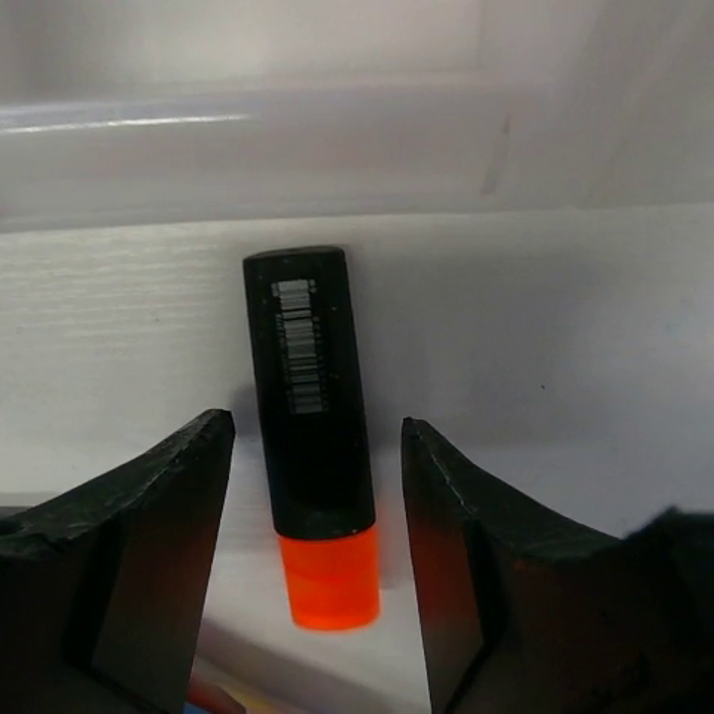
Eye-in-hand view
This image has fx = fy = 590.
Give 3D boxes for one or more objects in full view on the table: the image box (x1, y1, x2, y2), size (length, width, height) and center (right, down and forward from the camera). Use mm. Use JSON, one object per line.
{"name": "black and orange tube", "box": [244, 247, 379, 631], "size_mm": [103, 25, 15], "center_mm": [-10, 24, 150]}

